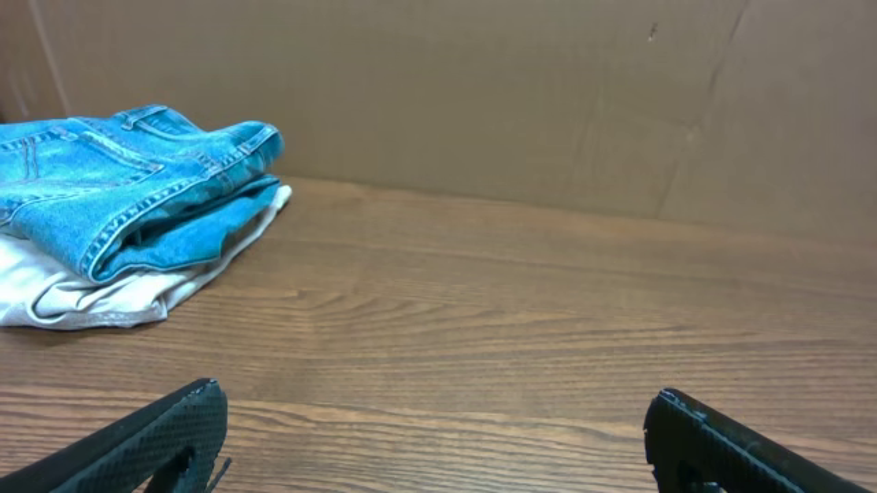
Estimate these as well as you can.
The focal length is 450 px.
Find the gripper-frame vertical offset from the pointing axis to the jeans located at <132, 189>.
Down 4.1 centimetres
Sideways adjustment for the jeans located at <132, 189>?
Left 24.5 centimetres
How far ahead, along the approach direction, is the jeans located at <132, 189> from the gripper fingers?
Approximately 26.4 centimetres
